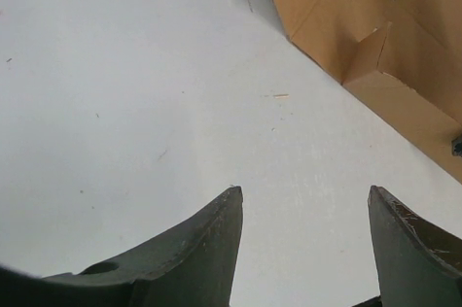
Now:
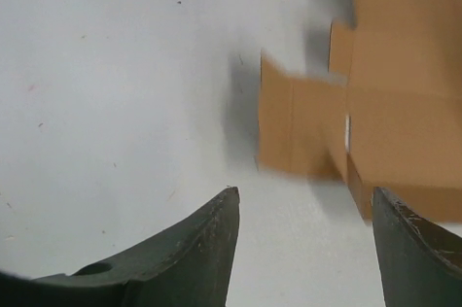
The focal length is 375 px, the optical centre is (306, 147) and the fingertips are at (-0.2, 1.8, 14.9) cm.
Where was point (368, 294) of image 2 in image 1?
[369, 276]
